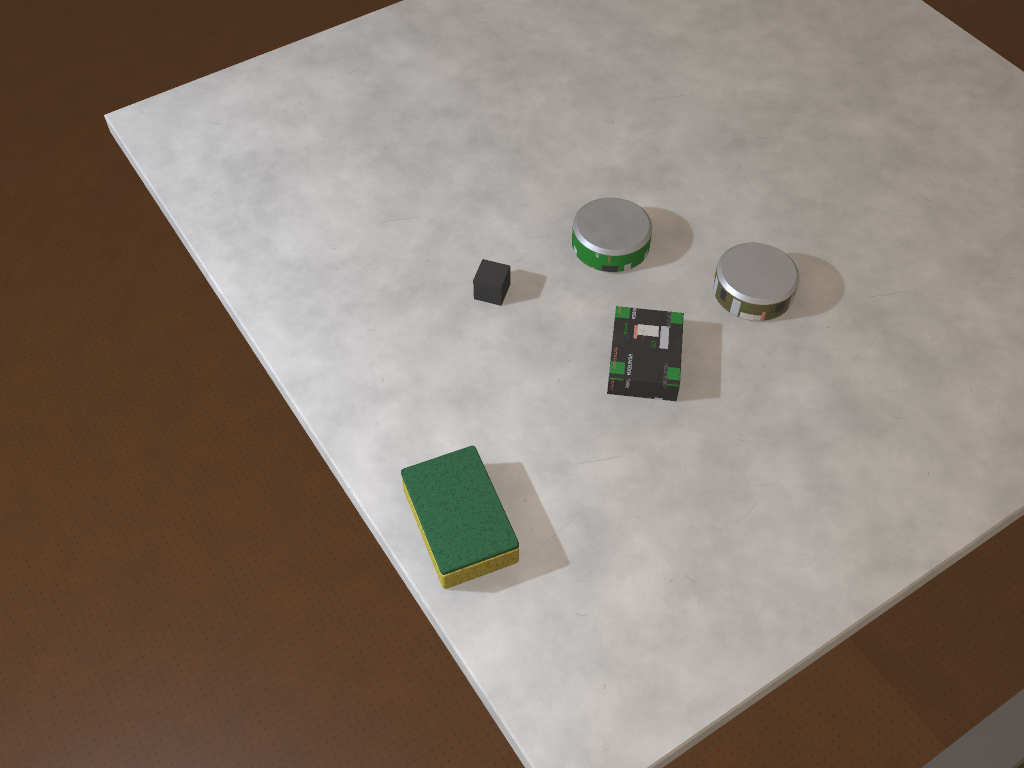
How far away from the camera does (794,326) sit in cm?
114.2

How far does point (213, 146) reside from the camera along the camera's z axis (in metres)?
1.298

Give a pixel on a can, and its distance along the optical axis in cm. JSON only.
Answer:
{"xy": [611, 234], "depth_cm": 116.9}

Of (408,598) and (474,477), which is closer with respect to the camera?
(474,477)

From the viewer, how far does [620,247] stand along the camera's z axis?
1.159 metres

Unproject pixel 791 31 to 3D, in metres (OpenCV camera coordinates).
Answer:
(0.360, -0.455, 1.426)

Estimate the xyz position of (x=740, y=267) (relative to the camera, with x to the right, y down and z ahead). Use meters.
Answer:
(0.236, -0.120, 1.143)

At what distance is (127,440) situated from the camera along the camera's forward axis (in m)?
2.021

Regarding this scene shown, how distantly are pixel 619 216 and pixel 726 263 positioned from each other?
12.6cm

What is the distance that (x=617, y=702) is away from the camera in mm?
911

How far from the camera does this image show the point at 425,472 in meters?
0.998

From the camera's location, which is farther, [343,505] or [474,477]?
[343,505]

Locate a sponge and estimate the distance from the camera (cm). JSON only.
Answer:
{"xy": [460, 516], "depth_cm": 97.2}

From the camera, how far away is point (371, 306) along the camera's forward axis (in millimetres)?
1157

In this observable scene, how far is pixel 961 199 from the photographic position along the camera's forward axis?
4.101 feet

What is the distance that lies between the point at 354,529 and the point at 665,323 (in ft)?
3.168

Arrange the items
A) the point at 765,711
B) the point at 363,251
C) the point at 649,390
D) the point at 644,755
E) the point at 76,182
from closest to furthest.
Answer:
the point at 644,755 → the point at 649,390 → the point at 363,251 → the point at 765,711 → the point at 76,182

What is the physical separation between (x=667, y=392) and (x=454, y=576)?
28.3cm

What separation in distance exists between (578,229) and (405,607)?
0.882 meters
